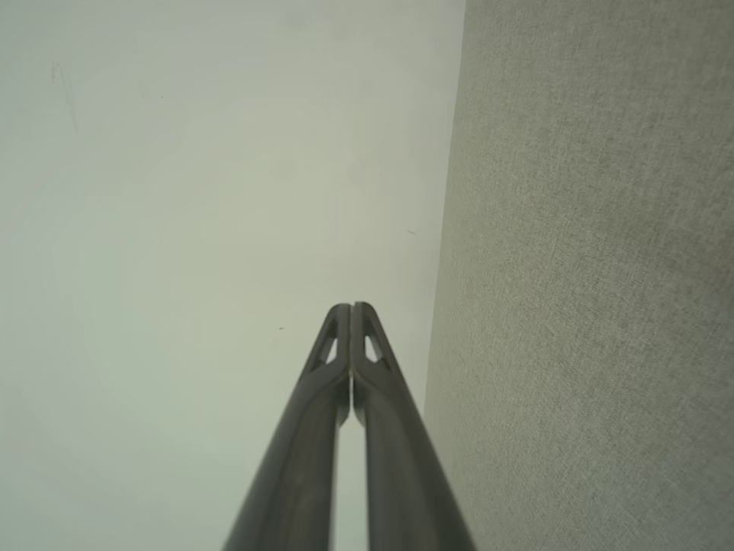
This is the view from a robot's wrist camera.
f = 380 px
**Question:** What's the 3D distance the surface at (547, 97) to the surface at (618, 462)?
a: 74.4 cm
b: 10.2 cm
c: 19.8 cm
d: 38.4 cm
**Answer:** c: 19.8 cm

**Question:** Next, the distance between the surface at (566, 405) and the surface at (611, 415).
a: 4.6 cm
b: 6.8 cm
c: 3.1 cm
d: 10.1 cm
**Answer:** c: 3.1 cm

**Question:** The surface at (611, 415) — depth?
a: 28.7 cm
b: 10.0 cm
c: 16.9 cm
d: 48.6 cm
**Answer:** c: 16.9 cm

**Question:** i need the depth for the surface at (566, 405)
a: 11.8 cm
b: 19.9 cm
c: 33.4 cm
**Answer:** b: 19.9 cm

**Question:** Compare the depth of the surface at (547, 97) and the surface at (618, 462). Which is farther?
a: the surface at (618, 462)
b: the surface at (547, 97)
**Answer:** b: the surface at (547, 97)

